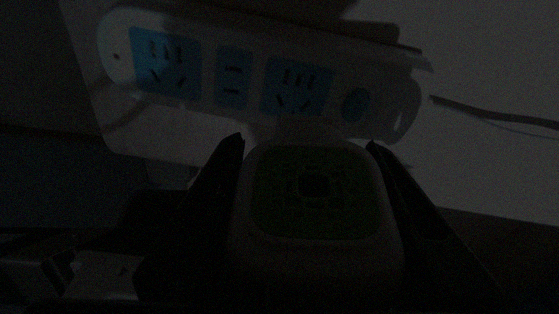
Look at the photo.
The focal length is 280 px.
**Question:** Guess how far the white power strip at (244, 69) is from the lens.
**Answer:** 163mm

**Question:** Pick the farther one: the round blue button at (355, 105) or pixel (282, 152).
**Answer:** the round blue button at (355, 105)

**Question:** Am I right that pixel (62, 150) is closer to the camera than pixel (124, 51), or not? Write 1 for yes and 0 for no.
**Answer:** 0

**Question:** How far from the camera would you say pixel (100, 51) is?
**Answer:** 158mm

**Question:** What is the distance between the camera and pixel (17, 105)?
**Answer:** 1147mm

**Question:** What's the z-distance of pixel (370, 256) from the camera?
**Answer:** 69mm

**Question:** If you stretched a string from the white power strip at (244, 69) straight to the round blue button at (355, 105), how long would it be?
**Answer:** 70mm

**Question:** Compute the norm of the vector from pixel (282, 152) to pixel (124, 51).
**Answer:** 126mm

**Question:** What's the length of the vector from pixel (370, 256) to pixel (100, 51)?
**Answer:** 175mm

